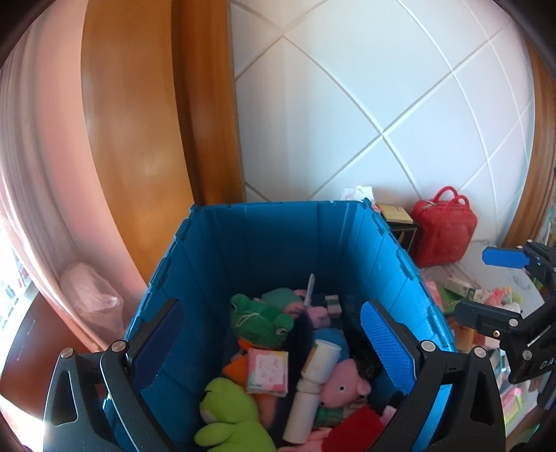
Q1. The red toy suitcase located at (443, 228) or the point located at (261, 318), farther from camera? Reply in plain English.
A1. I think the red toy suitcase.

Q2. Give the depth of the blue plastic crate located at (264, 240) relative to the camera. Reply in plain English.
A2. Roughly 0.516 m.

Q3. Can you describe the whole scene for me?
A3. A large dark blue bin in the foreground holds green and pink soft toys, a white cylindrical item and other small things, with black gripper fingers at the bottom edge. Behind it is a white wall panel with diagonal lines, framed by brown wood, and a pale pink curtain hangs on the left. To the right, a red bag sits near a cluttered surface, and another dark robotic gripper reaches in from the side.

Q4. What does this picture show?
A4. A deep blue bin holding plush toys and a few other items sits in a room with a white padded wall panel, with dark robotic grippers reaching into the view.

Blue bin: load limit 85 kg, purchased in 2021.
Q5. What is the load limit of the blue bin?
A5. 85 kg

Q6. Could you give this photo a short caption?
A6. Blue bin of plush toys

